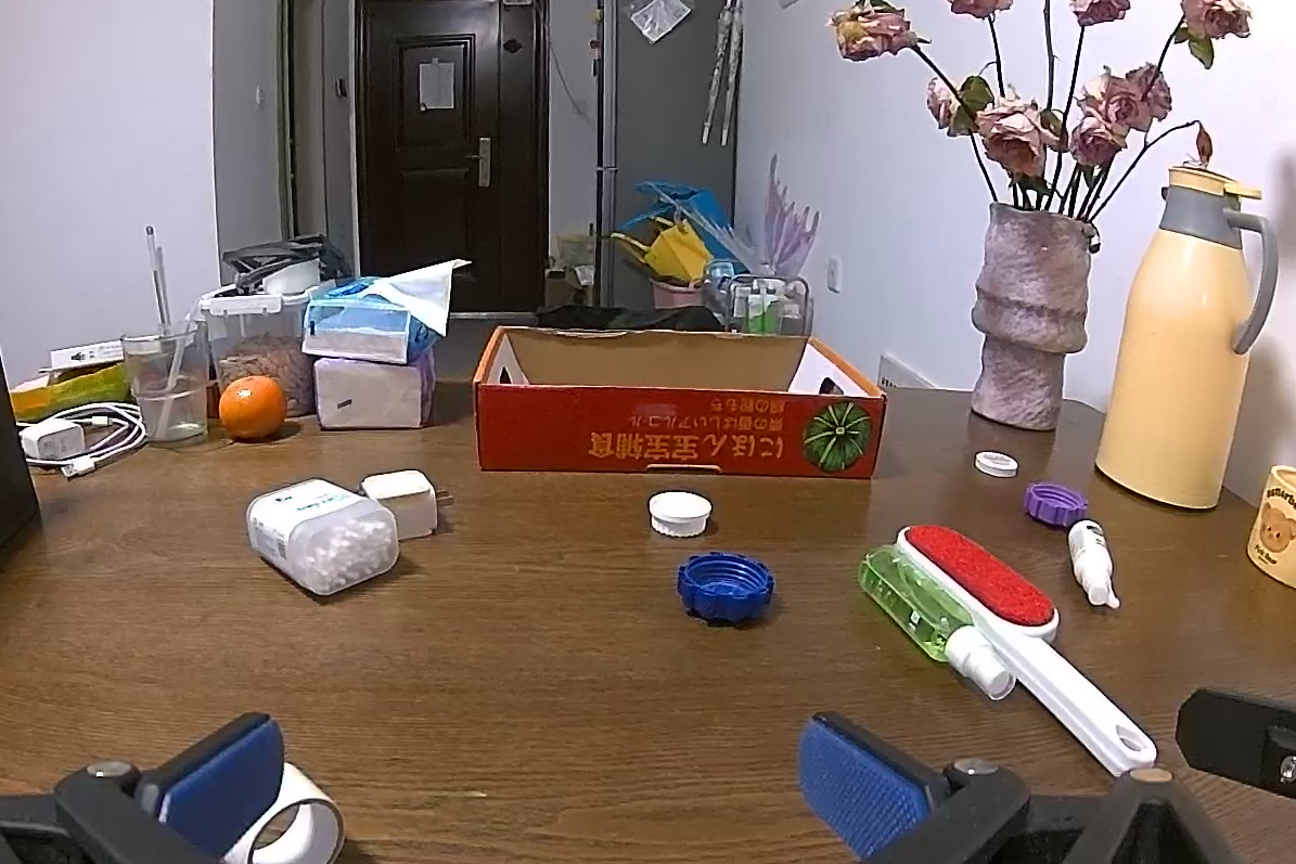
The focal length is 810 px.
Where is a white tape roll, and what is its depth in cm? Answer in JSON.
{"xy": [309, 841], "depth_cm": 26.6}
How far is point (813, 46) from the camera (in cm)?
202.2
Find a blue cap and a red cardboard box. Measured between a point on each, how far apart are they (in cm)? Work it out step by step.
Blue cap: at (725, 587), depth ≈ 44.6 cm
Red cardboard box: at (562, 401), depth ≈ 60.9 cm
Gap in the image plane ≈ 15.4 cm
Depth gap = 60.9 − 44.6 = 16.3 cm
Straight-line distance = √(gap in the image plane² + depth gap²) = √(15.4² + 16.3²) = 22.4 cm
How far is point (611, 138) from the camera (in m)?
2.998
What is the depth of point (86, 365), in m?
0.759
